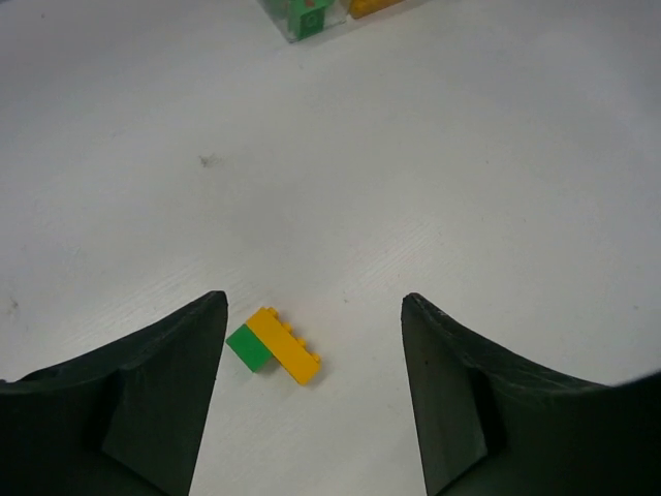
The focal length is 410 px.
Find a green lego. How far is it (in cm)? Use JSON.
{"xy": [302, 18], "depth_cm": 39.9}
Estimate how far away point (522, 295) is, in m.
0.366
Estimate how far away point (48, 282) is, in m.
0.321
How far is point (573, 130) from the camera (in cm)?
42.9
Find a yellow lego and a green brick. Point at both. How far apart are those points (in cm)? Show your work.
Yellow lego: at (302, 364), depth: about 29.6 cm
Green brick: at (246, 345), depth: about 29.6 cm
Offset in the image plane: about 4.3 cm
Depth offset = 29.6 - 29.6 = 0.0 cm
Straight-line distance = sqrt(offset in the image plane^2 + depth offset^2) = sqrt(4.3^2 + 0.0^2) = 4.3 cm
